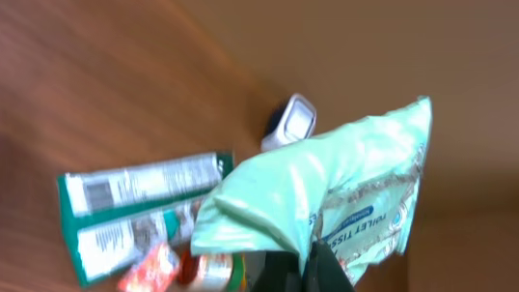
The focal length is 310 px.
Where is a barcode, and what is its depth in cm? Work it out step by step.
Position in the image: (97, 192)
Endpoints: (96, 183), (101, 209)
Apparent span = √((101 − 96)² + (209 − 183)²) = 26 px
Actual span ≈ 3.4 cm
Distance from the camera = focal length × actual span / apparent span = 310 × 3.4 / 26 = 40.5 cm
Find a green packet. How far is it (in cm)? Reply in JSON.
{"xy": [130, 206], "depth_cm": 43.6}
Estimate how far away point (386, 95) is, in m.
0.70
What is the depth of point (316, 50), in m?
0.64
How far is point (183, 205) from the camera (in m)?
0.50
